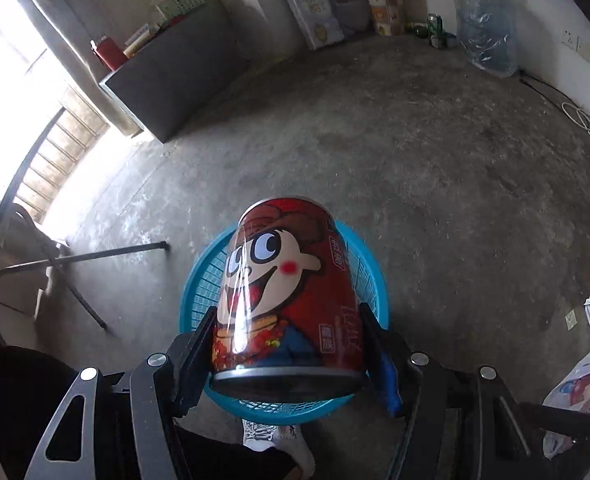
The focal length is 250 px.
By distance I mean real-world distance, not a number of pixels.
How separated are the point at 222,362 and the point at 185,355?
1.3 cm

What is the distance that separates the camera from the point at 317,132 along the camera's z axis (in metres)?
0.631

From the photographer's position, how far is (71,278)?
0.774 meters

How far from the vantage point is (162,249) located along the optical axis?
62.9 centimetres

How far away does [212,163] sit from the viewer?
71.3 centimetres

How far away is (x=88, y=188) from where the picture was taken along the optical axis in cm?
106.0

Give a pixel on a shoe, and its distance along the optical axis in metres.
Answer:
[277,437], 0.303 metres

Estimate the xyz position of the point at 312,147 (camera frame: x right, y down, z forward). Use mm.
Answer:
(45, -234, 611)

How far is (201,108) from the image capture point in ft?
2.990

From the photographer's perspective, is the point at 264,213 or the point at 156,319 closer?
the point at 264,213

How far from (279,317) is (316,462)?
43.9 cm

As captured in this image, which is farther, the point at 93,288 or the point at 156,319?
the point at 93,288

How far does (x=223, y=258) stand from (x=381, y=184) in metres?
0.366

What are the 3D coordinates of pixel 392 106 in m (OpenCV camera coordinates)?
(0.273, -0.372, 0.599)

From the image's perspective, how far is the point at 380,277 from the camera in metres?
0.233

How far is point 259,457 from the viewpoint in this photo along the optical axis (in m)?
0.253

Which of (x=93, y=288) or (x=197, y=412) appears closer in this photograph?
(x=197, y=412)

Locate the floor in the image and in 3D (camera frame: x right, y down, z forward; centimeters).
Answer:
(433, 161), at (31.6, -17.9, 49.4)

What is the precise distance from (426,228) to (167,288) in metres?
0.605

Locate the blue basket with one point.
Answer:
[376,281]

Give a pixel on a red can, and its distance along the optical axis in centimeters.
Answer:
[285,289], 8.1 centimeters

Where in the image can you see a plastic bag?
[585,379]
